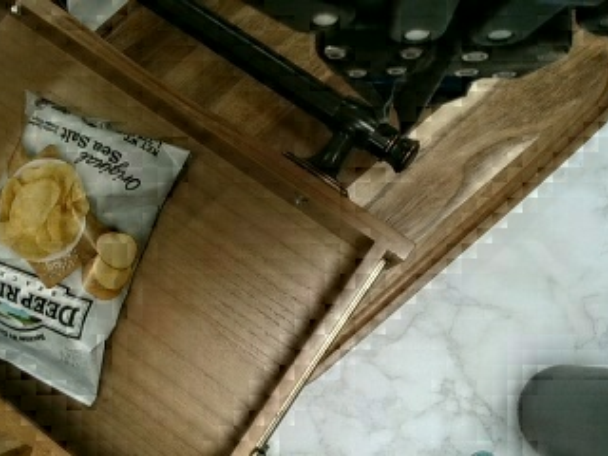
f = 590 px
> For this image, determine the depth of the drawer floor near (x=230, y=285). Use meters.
Looks like 0.417 meters.
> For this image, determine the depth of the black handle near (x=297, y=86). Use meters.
Looks like 0.381 meters.
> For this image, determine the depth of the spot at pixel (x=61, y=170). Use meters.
Looks like 0.384 meters.
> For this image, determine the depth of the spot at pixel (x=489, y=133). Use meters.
Looks like 0.440 meters.
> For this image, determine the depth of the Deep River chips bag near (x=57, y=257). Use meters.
Looks like 0.382 meters.
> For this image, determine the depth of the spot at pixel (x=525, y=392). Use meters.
Looks like 0.425 meters.
